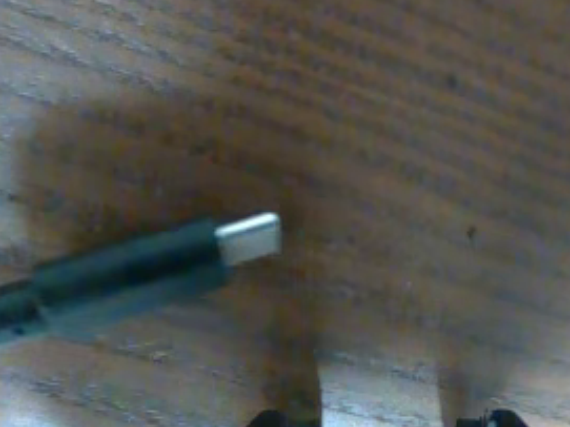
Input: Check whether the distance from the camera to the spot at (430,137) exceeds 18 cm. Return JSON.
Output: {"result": false}
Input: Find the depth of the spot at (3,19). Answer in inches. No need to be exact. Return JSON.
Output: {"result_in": 3}
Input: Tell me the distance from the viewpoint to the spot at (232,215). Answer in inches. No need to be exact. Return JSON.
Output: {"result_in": 4}
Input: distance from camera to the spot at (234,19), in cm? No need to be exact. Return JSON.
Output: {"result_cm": 8}
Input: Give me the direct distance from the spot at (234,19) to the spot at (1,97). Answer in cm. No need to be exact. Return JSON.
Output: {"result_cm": 3}
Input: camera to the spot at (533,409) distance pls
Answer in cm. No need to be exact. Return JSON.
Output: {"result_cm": 10}
